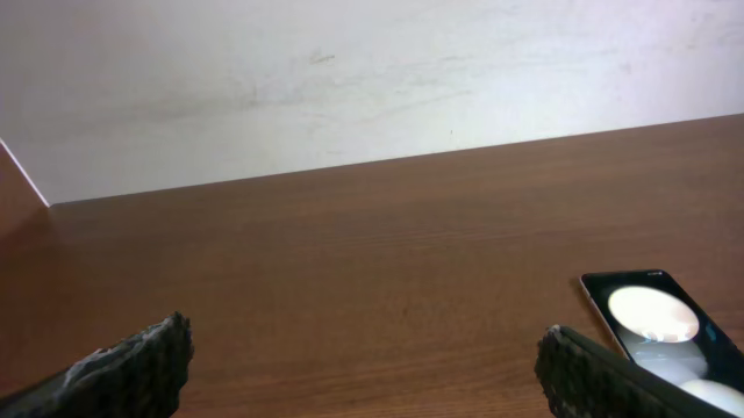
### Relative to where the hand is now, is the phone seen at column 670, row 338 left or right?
right

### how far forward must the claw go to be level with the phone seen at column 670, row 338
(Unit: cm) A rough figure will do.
13 centimeters

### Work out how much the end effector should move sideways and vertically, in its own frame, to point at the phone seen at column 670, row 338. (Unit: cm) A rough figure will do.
22 centimeters to the right / 13 centimeters down

